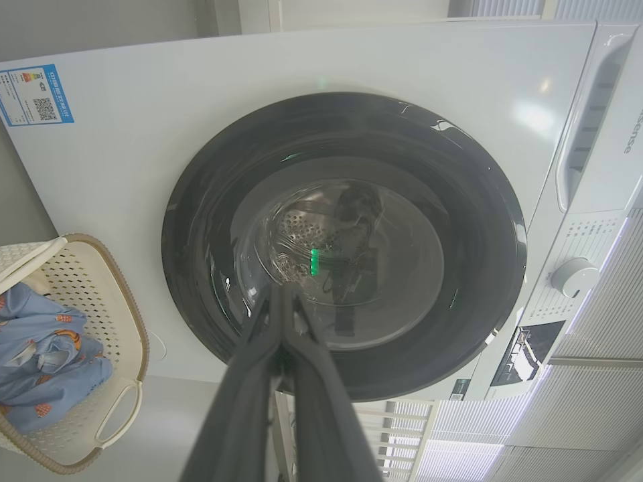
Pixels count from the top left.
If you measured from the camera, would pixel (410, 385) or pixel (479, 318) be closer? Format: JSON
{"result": "pixel (479, 318)"}
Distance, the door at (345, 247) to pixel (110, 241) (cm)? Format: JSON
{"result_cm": 35.1}
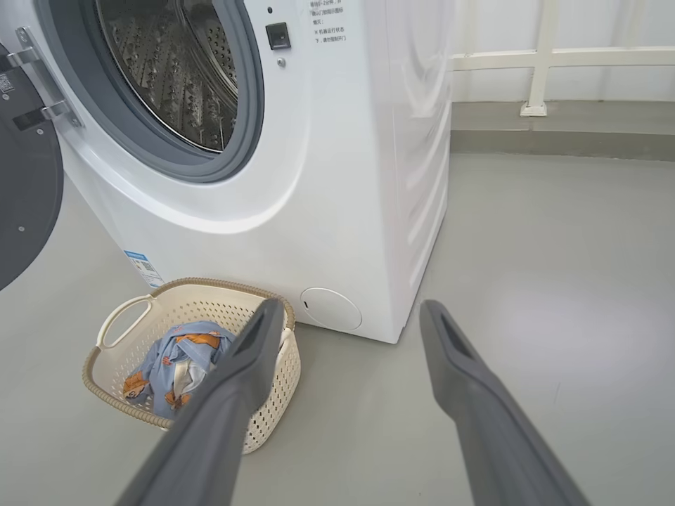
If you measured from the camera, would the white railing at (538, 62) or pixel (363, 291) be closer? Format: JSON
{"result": "pixel (363, 291)"}
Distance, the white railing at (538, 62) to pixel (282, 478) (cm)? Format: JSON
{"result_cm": 116.7}
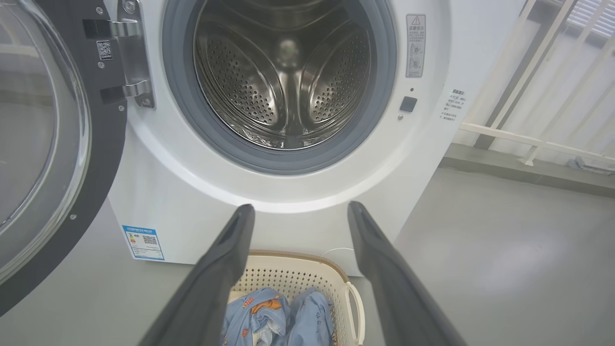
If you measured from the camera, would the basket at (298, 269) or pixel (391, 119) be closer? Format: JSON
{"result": "pixel (391, 119)"}
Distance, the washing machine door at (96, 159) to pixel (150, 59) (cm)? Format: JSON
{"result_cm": 14.1}
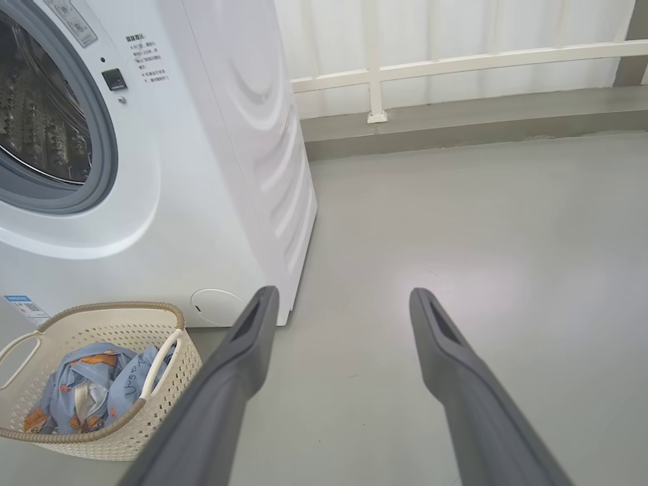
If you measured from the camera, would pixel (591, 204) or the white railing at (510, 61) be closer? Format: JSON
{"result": "pixel (591, 204)"}
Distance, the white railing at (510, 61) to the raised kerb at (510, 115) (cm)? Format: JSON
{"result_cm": 17.4}
